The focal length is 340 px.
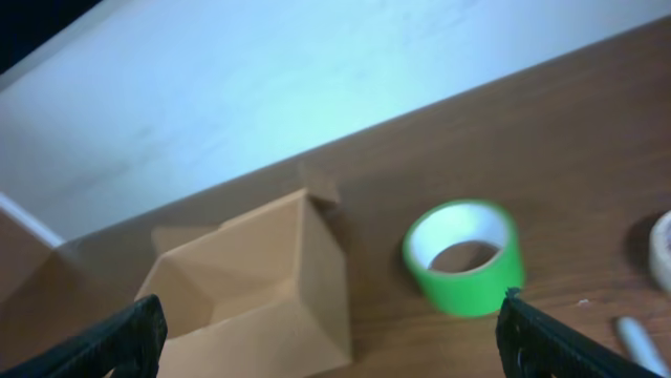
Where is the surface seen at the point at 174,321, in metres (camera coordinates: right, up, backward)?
(-0.175, -0.148, -0.375)

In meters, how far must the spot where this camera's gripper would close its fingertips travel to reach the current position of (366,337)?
0.24

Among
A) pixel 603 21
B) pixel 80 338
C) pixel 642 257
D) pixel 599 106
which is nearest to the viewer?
pixel 80 338

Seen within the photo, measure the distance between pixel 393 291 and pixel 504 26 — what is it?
44.8 cm

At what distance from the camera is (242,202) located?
2.092ft

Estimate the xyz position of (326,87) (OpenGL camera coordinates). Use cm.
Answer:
(-1.0, 17.9, -61.0)

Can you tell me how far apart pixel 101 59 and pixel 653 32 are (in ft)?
2.91

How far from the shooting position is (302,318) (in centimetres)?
26.0

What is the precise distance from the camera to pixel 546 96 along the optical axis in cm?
46.3

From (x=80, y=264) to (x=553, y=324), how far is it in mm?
948

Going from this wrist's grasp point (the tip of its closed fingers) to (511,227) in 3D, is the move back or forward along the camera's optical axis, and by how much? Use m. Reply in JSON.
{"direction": "forward", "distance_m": 0.171}

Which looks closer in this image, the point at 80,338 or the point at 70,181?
the point at 80,338

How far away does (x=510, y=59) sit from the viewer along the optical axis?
0.55 m

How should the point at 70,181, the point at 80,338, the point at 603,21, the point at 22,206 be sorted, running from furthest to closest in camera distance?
the point at 22,206 > the point at 70,181 > the point at 603,21 > the point at 80,338

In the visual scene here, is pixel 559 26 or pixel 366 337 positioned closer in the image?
pixel 366 337

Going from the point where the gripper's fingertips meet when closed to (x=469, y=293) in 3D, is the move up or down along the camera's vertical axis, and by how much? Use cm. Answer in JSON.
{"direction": "down", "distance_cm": 4.6}

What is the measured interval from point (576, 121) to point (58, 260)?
1.12m

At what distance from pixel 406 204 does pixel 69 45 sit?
2.178 feet

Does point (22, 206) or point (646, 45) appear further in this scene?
point (22, 206)

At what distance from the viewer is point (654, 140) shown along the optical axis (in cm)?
32.9

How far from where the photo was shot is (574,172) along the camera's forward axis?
0.34 metres

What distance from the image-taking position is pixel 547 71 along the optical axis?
509 millimetres

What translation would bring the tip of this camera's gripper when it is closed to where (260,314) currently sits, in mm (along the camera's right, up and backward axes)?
(-53, -59, -157)

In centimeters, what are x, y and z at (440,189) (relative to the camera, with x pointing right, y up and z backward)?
(13.2, -0.2, -41.4)

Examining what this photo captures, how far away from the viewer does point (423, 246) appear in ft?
1.05

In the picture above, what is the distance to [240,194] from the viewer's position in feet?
2.19

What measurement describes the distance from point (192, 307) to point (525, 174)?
0.41 m
